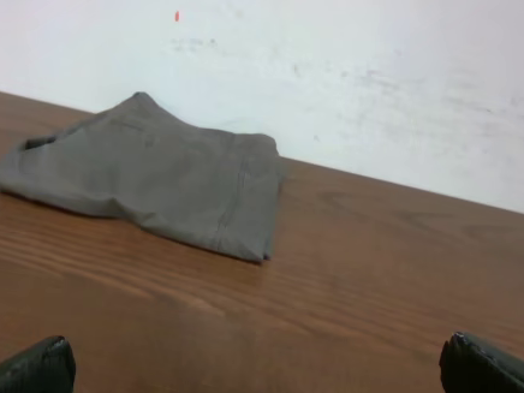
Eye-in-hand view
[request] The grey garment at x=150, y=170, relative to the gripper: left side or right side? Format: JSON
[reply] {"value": "left"}
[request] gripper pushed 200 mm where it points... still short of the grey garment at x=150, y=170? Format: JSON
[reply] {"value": true}
